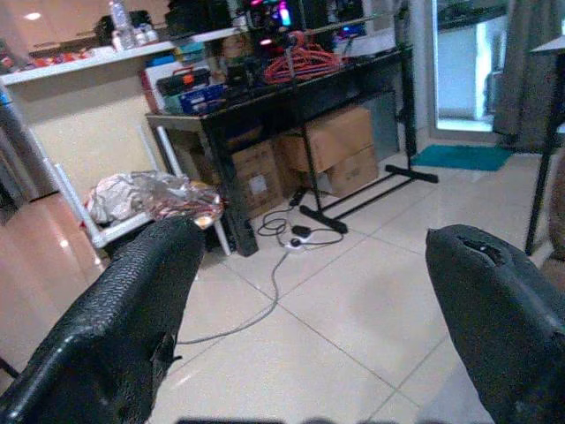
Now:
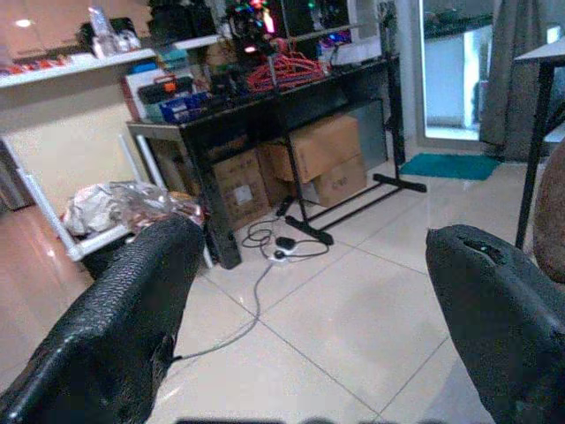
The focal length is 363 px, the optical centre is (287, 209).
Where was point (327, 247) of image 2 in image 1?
[342, 236]
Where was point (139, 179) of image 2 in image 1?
[157, 169]
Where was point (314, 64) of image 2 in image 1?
[330, 56]
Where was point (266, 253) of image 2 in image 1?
[282, 241]
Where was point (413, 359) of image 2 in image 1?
[428, 340]
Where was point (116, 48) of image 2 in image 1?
[135, 41]
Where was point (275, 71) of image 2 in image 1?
[293, 64]
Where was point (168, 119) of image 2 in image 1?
[186, 111]
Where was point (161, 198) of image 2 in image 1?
[182, 187]
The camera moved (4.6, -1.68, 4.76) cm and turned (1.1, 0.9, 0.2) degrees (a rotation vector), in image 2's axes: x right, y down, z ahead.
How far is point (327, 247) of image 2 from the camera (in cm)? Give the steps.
Match in image 1: (342, 236)
Lens distortion: small
With the camera's turn undone = (342, 236) rotated by (-1.1, -0.9, -0.2) degrees = (336, 243)
Parallax in x = 336 - 327 = 9 px, too small to triangulate
Depth by eye: about 162.2 cm
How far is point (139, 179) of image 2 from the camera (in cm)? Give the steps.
Match in image 1: (157, 169)
Lens distortion: small
With the camera's turn undone = (157, 169) rotated by (-1.1, -0.9, -0.2) degrees = (151, 176)
Parallax in x = 151 - 139 = 12 px
Pixels from centre = 151 - 287 = -136 px
Depth = (focal length * move right - pixels from centre * move ahead) / parallax = (363 * 4.6 - (-136) * 4.76) / 12 = (1669.8 - (-647.36)) / 12 = 2317.16 / 12 = 193.1 cm
